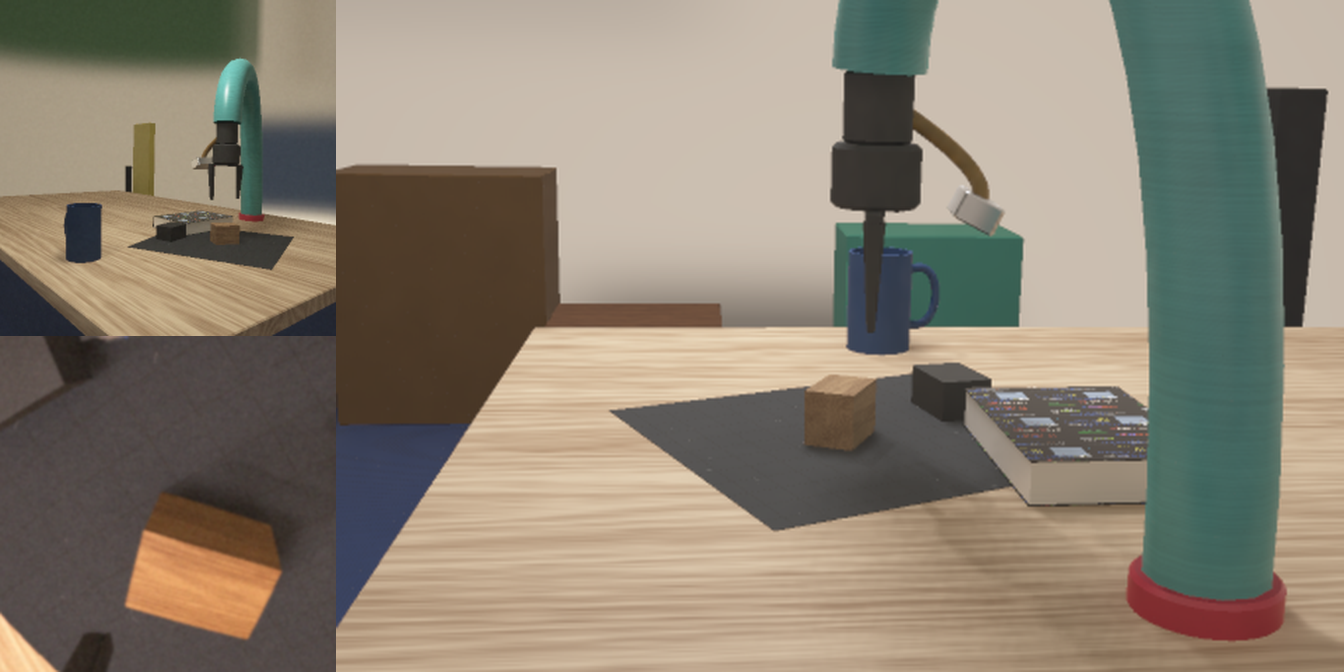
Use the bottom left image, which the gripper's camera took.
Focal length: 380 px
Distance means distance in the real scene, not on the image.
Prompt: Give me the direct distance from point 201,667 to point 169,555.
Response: Around 13cm.

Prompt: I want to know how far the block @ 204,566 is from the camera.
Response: 16cm or so.

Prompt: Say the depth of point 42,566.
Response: Approximately 23cm.

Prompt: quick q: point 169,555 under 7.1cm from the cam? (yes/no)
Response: no

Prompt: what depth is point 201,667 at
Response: Depth: 25cm.

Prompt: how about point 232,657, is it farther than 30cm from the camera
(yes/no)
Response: no

